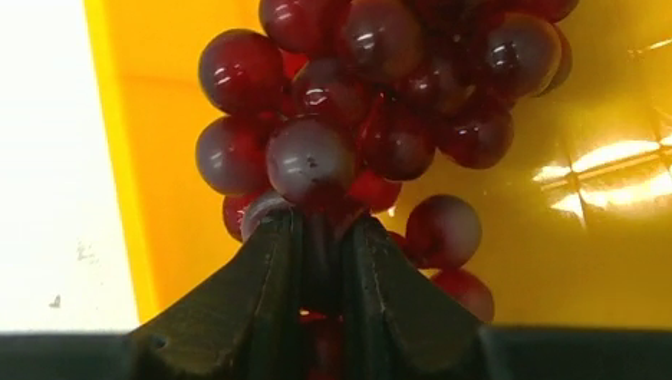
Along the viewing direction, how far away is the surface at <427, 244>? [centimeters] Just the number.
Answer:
15.1
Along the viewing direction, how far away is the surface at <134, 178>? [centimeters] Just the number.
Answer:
19.7
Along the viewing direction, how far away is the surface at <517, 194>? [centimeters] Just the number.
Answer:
18.5
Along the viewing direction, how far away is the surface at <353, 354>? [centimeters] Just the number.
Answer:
10.1
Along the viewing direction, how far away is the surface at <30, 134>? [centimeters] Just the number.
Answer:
34.5
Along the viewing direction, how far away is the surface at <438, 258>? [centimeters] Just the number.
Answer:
15.1
